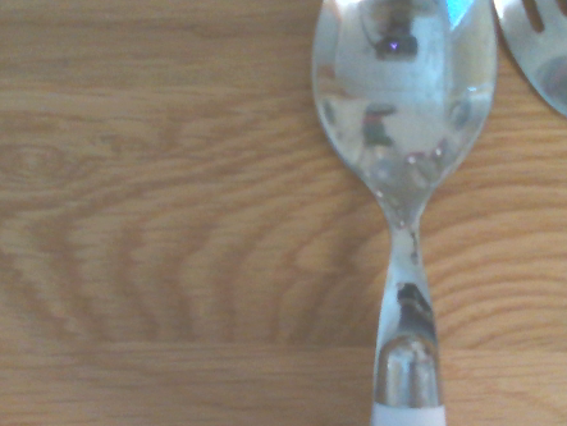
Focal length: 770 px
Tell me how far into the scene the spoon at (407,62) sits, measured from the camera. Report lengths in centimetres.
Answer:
16.7 centimetres.
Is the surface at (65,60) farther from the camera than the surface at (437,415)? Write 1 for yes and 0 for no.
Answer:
1
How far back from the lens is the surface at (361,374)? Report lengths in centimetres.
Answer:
17.7 centimetres.
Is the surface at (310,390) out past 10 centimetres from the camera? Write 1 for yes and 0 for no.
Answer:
1
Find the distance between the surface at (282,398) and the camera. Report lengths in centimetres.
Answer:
17.6 centimetres.
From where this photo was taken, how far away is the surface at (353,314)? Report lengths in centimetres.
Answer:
17.8 centimetres.
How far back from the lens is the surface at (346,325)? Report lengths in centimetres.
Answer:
17.8 centimetres.
